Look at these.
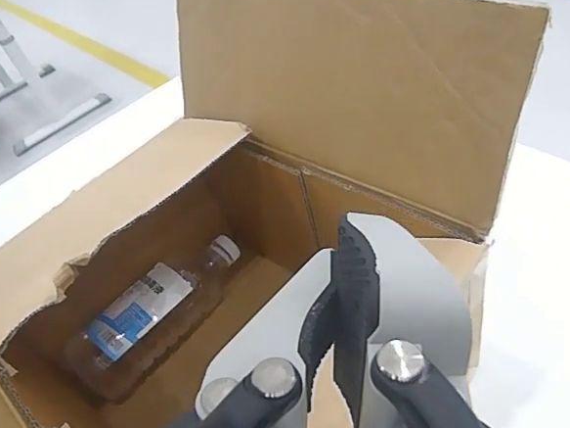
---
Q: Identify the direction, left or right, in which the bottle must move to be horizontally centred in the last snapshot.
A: Right.
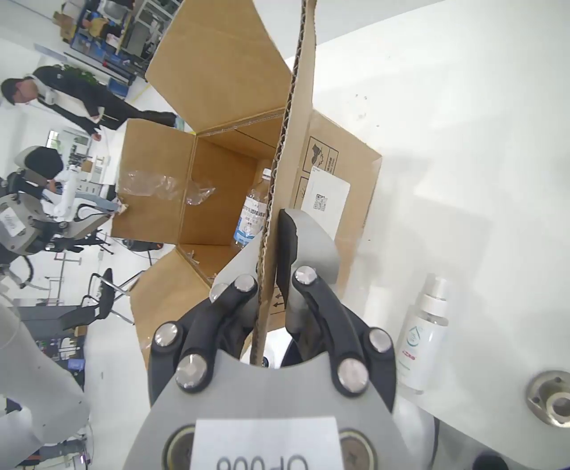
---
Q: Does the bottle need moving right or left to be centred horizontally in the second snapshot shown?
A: Left.
